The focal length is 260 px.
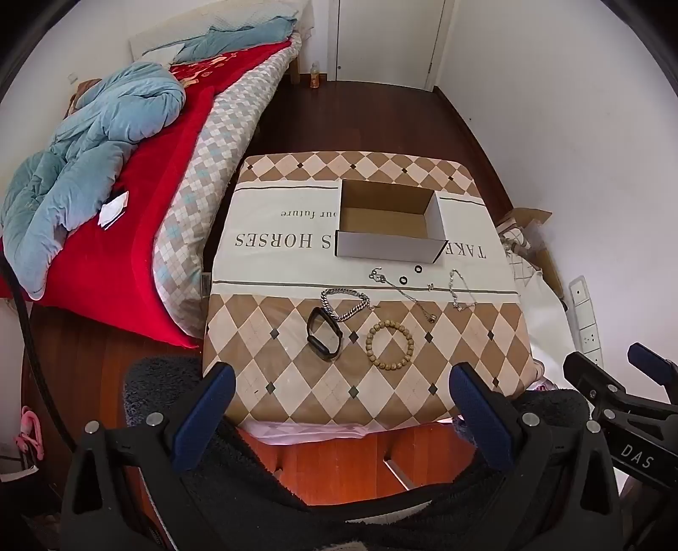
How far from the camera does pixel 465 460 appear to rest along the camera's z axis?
25.92 inches

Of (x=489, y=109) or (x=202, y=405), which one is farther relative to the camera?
(x=489, y=109)

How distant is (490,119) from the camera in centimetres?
108.7

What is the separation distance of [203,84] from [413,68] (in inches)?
69.04

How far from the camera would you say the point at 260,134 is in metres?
1.31

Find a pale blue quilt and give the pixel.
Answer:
(85, 161)

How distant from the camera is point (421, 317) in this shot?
0.41 m

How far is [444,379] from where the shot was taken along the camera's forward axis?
36.3cm

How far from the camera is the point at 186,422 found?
0.07 metres

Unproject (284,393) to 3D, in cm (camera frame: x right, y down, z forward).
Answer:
(-8.1, 15.3, 34.7)

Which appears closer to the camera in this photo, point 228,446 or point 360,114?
point 228,446

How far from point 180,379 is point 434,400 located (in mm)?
389

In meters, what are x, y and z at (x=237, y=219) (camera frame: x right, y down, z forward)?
(-0.205, -0.135, 0.474)

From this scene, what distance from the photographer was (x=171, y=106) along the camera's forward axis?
49.4 cm

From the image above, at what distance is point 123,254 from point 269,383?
0.38 metres

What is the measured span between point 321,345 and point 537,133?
124.0cm

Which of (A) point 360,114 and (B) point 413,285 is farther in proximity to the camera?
(A) point 360,114

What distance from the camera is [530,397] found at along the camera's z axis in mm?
347
